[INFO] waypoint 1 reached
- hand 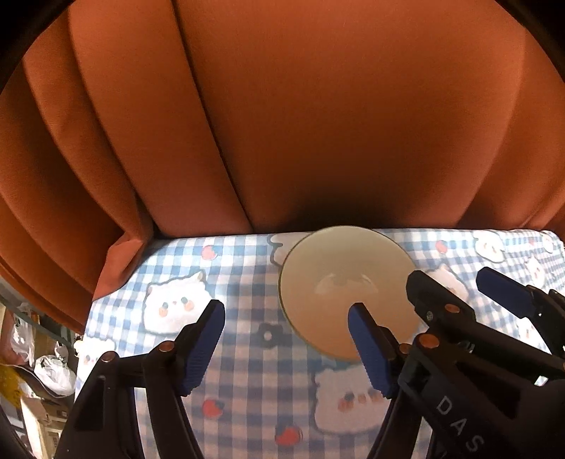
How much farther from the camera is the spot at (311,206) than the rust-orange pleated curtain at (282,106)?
~10.7 cm

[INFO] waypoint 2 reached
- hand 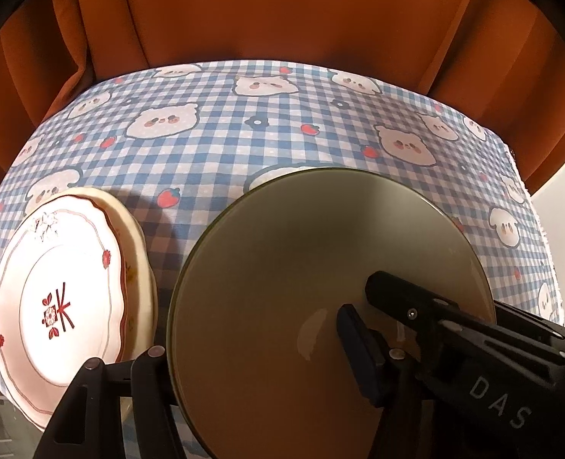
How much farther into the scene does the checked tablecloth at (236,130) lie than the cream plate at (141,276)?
~13.6 cm

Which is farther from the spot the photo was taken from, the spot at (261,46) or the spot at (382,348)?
The spot at (261,46)

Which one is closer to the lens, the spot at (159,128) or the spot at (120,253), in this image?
The spot at (120,253)

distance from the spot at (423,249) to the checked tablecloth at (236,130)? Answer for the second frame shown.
~23.2 cm

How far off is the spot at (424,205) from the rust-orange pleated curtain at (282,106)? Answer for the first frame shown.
~22.7 cm

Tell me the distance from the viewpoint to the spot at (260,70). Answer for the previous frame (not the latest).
~12.3 cm

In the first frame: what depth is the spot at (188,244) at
~28.8 cm

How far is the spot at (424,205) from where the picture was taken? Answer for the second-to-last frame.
~25.4 cm

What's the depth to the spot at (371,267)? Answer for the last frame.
~11.7 cm

